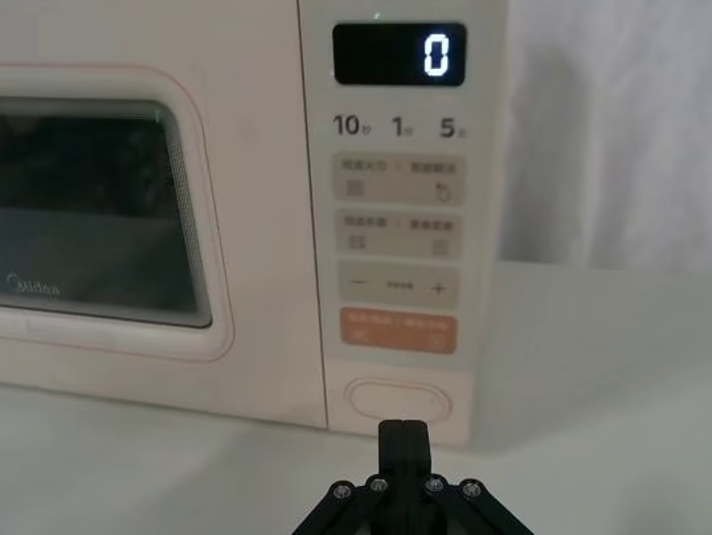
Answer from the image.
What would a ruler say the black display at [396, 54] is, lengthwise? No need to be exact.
close to 5 cm
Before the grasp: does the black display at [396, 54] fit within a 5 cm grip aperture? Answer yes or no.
Yes.
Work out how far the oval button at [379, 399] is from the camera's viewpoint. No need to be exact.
Somewhere near 28 cm.
